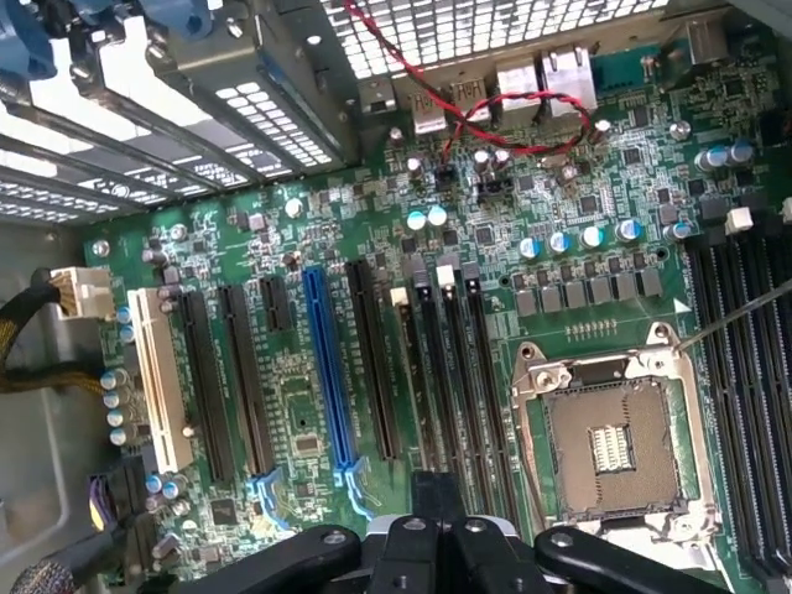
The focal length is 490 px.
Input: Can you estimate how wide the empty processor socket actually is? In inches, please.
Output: 1.9 inches
